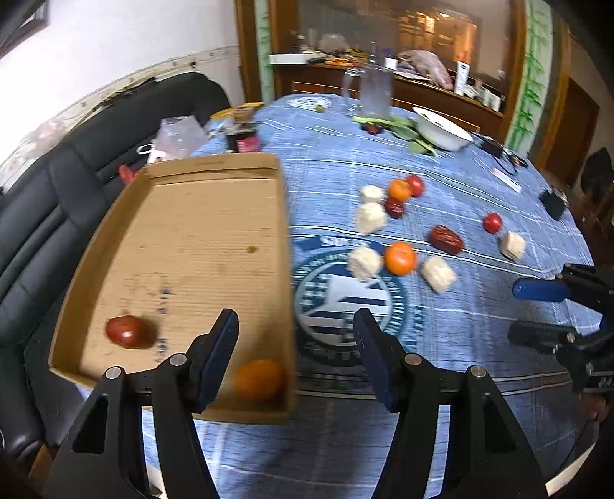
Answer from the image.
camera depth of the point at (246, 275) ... 0.215 m
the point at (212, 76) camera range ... 1.183 m
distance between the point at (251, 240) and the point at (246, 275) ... 0.045 m
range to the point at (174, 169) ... 0.296 m
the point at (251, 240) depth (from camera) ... 0.244 m
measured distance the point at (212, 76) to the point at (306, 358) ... 1.696 m
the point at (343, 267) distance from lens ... 0.227 m
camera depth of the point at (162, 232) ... 0.245 m
